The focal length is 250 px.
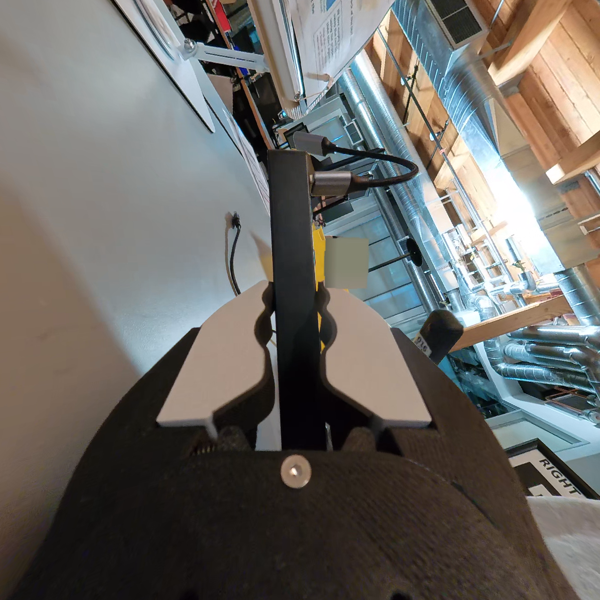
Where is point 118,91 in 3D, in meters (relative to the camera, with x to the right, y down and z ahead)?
(-0.130, -0.149, 0.180)

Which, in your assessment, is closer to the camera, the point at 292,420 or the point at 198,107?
the point at 292,420

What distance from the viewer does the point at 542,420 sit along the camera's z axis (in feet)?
9.722

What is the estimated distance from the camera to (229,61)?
0.365m

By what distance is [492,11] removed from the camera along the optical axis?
2.736m

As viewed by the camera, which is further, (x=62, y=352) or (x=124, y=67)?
(x=124, y=67)

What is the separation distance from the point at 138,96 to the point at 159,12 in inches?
10.71

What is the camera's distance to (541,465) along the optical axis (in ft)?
2.339

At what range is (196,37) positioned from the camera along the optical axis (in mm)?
3470

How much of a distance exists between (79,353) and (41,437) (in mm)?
27

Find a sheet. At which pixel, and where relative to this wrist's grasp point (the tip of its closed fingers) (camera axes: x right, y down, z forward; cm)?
(324, 32), offset (3.5, -34.7, 19.2)

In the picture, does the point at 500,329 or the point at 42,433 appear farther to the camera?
the point at 500,329

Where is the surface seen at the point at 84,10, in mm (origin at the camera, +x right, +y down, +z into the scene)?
(-154, -207, 180)

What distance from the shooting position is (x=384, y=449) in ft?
0.208

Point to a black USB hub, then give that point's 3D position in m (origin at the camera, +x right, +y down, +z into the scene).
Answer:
(289, 227), at (-0.005, -0.036, 0.126)

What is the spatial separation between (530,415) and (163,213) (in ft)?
14.703

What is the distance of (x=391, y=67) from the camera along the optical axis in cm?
475.9

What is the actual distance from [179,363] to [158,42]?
1.382ft

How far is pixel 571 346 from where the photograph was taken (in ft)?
7.370
